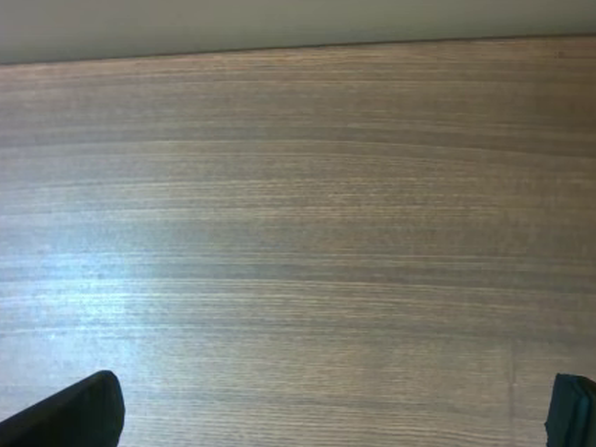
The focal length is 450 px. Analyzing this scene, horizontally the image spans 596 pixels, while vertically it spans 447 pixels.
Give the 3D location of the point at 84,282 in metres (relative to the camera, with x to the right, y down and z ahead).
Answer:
(-0.190, 0.054, 0.425)

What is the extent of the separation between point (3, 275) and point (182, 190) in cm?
18.1

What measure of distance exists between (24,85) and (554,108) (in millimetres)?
532

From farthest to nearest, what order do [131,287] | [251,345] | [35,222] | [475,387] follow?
[35,222], [131,287], [251,345], [475,387]

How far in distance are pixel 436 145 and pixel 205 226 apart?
22.1cm

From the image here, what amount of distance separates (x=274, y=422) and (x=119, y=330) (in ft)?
0.52

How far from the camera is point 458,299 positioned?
36.1 cm

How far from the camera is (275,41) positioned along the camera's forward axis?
0.46 meters

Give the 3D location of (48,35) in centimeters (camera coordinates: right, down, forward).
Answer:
(-24.8, -18.8, 47.9)

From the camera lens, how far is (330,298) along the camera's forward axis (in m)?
0.38

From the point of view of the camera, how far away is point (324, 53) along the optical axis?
1.479 ft

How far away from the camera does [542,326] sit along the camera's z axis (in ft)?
1.13

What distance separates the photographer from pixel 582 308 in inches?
13.44

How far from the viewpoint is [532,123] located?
1.287ft

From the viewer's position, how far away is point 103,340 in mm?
406

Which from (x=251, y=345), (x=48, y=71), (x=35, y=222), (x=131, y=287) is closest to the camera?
(x=251, y=345)

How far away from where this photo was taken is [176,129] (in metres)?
0.46

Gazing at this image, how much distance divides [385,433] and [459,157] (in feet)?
0.79

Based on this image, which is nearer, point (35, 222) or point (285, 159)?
point (285, 159)

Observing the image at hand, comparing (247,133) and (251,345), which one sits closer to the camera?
(251,345)

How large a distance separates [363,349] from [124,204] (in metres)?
0.26

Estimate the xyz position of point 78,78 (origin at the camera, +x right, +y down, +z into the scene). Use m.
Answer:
(-0.225, -0.150, 0.493)
